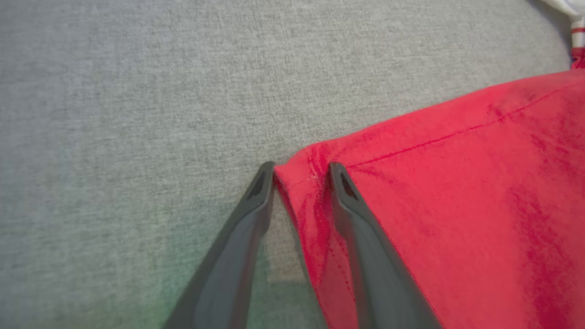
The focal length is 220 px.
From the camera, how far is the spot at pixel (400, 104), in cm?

11.2 cm

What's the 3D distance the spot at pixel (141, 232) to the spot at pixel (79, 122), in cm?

5.2 cm

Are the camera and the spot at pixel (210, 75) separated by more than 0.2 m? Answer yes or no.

no

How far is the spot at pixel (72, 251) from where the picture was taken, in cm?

7.6 cm

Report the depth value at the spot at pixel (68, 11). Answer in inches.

3.8 in

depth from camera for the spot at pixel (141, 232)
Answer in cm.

8.1 cm

